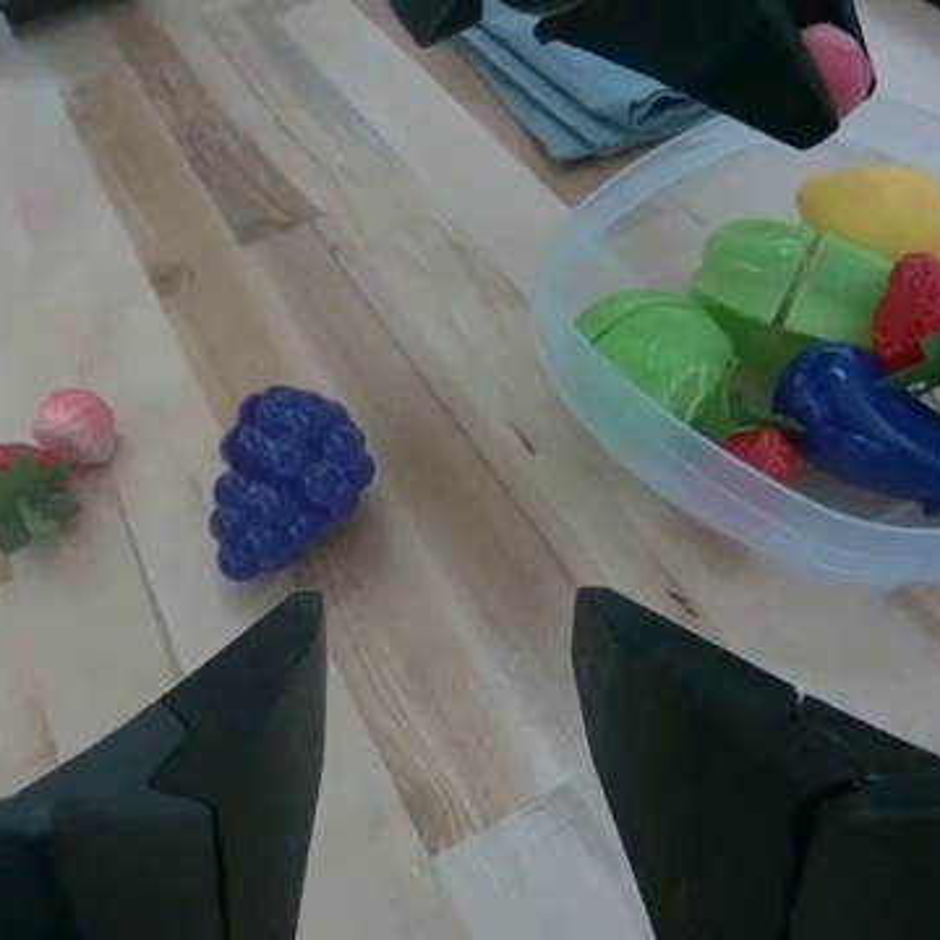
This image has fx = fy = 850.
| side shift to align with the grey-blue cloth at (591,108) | Right: 9 cm |
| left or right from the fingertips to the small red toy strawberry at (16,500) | Left |
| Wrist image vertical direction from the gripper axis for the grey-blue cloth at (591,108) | Up |
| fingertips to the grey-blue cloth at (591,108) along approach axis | 32 cm |
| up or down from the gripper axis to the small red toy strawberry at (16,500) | Down |
